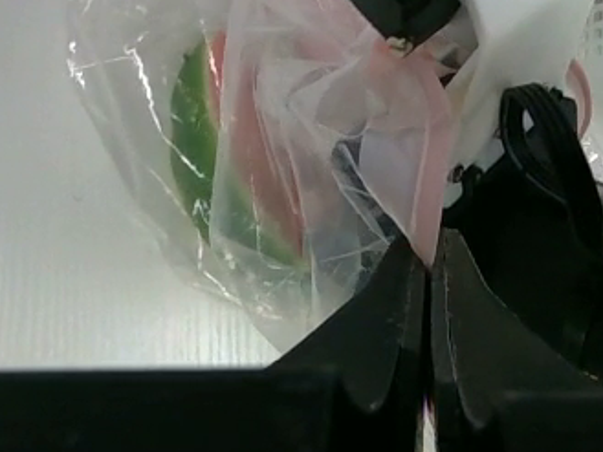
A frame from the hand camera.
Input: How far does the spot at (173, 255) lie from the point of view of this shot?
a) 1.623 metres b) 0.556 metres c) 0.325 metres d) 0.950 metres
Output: c
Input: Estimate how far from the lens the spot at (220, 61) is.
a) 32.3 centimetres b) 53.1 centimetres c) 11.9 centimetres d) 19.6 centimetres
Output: a
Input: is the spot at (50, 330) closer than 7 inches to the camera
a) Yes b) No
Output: b
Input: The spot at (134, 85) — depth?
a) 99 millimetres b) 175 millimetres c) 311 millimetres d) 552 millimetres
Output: c
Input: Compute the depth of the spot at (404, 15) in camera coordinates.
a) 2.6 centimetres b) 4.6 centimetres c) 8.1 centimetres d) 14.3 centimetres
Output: d
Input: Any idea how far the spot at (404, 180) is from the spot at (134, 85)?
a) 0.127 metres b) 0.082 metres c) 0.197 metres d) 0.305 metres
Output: c
